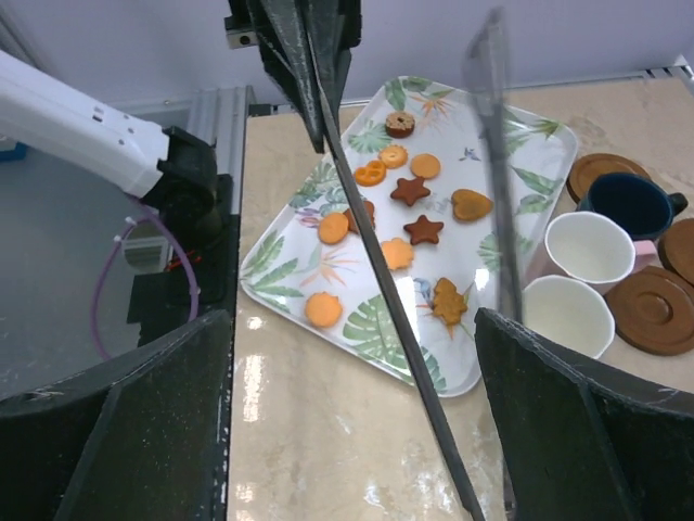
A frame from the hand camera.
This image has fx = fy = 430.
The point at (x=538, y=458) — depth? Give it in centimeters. 9.8 centimeters
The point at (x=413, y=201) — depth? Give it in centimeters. 54.6 centimeters
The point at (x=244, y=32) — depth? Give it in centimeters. 23.5 centimeters
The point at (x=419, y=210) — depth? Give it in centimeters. 56.0 centimeters
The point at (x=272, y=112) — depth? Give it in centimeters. 70.5 centimeters
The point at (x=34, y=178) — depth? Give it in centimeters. 62.6 centimeters
